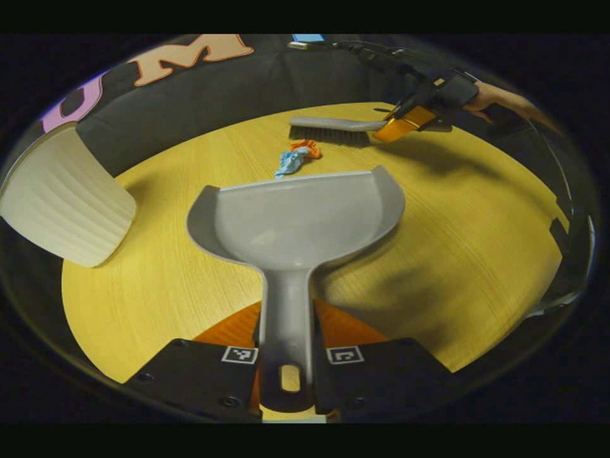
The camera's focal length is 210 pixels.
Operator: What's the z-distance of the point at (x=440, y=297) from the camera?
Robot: 148 mm
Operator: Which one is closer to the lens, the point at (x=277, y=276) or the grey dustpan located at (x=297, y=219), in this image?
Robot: the point at (x=277, y=276)
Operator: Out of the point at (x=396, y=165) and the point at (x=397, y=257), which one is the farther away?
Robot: the point at (x=396, y=165)
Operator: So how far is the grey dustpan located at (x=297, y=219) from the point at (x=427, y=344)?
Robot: 182 mm
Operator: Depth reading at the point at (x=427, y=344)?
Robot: 121 mm
